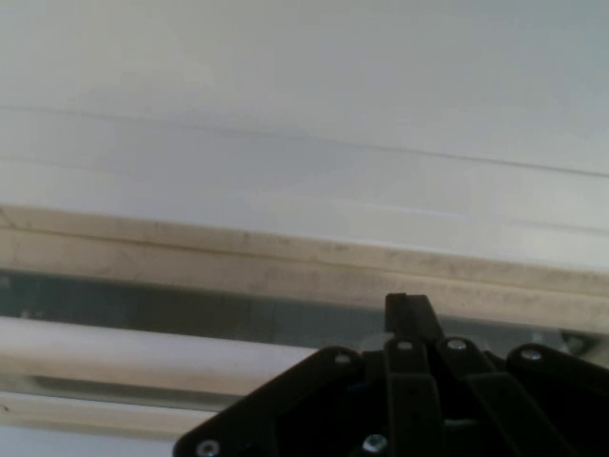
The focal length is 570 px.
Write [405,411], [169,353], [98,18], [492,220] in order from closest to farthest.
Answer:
[405,411] → [169,353] → [492,220] → [98,18]

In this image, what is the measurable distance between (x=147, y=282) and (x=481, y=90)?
0.188m

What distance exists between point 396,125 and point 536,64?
95 mm

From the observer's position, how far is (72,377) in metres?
0.219

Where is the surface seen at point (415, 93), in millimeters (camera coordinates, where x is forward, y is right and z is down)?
(286, 55, -67)

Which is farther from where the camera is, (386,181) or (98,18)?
(98,18)

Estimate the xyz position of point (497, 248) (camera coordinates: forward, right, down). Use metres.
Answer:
(0.241, 0.080, 0.008)

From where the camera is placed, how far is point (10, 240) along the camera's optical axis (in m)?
0.241

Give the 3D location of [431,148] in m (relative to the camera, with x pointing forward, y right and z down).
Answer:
(0.268, 0.059, -0.037)

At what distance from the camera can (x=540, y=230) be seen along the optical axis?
9.76 inches

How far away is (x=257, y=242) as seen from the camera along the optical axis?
0.776 feet

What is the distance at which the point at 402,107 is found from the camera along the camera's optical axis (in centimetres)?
28.0

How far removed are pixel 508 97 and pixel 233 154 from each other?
14.3 centimetres

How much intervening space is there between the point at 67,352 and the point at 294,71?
0.165 meters

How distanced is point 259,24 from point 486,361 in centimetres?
23.0

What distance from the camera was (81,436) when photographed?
1.571ft

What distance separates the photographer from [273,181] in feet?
0.811

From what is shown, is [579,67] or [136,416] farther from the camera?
[136,416]

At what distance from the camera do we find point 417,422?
10.1 centimetres

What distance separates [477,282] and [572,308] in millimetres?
48

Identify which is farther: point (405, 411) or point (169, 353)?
point (169, 353)

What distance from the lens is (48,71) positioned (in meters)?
0.266

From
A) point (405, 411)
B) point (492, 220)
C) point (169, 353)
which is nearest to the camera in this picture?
point (405, 411)
